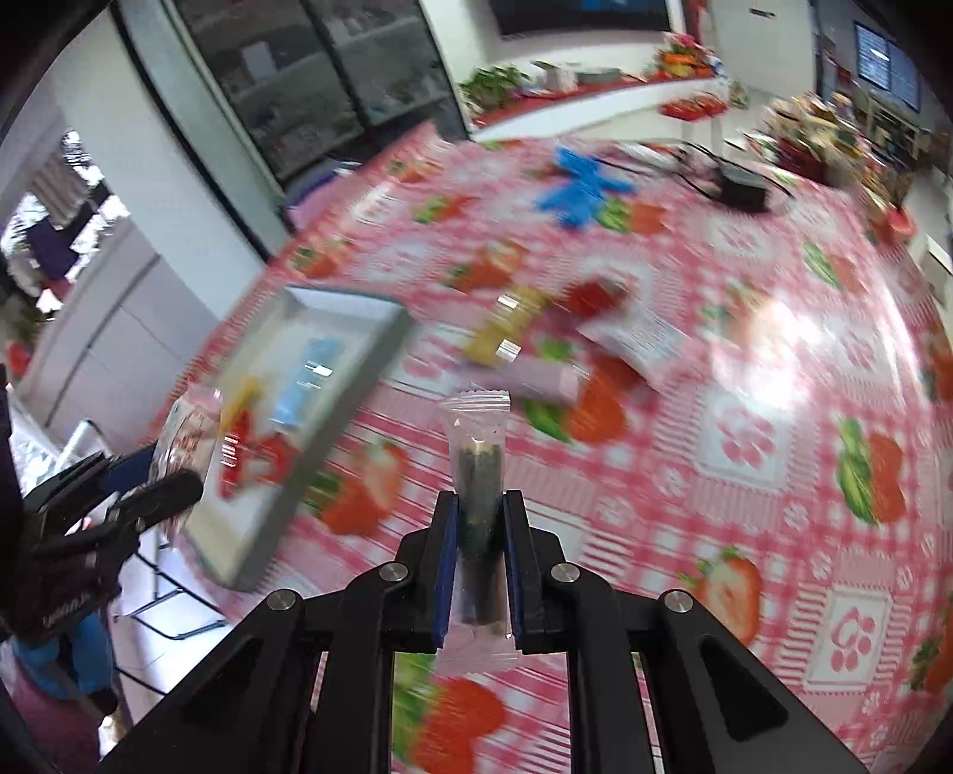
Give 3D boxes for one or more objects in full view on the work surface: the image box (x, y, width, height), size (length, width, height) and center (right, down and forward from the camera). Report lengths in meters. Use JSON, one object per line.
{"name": "pink packet", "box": [578, 311, 126, 81], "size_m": [0.082, 0.051, 0.020], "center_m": [0.120, -0.034, 0.249]}

